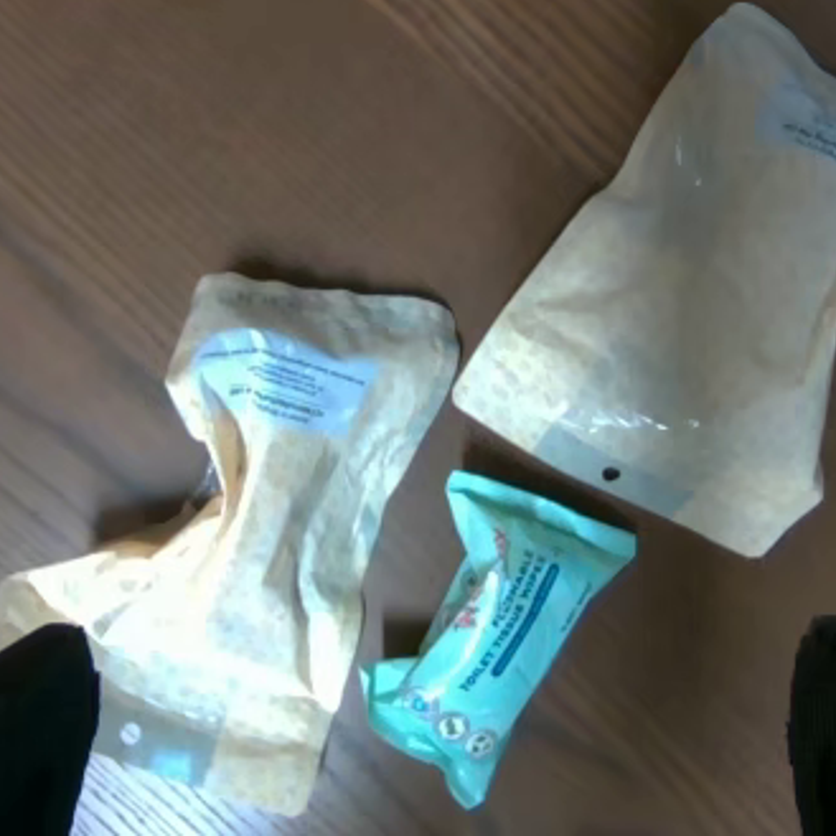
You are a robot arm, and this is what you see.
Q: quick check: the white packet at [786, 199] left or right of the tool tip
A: right
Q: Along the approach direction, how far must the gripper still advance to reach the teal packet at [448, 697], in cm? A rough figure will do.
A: 17 cm
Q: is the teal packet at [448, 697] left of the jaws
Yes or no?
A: no
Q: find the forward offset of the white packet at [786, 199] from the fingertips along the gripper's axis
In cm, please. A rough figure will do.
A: 25 cm
